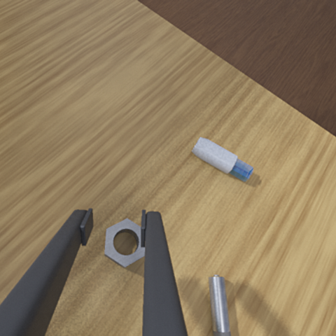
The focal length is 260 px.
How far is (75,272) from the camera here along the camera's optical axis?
0.521 feet

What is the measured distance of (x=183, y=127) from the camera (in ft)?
0.732

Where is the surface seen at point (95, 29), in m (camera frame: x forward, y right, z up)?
(0.248, -0.071, 0.135)

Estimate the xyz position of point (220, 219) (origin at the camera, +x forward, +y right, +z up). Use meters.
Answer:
(0.196, 0.038, -0.038)

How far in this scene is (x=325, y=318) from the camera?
18.4 cm

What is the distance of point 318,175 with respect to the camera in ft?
0.765

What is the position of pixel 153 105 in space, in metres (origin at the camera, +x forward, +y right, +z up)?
(0.225, -0.013, 0.055)

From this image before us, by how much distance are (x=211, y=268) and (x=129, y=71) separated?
0.585 ft

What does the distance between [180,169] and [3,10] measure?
0.737 ft

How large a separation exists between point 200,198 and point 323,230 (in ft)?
0.328

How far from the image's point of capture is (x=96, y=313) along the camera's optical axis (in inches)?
6.01

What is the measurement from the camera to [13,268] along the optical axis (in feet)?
0.497

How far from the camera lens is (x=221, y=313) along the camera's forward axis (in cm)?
16.0

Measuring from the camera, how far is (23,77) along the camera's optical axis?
0.208m

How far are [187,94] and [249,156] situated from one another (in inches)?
3.06

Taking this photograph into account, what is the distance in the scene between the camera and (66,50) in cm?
22.9

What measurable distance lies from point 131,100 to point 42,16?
0.125 meters
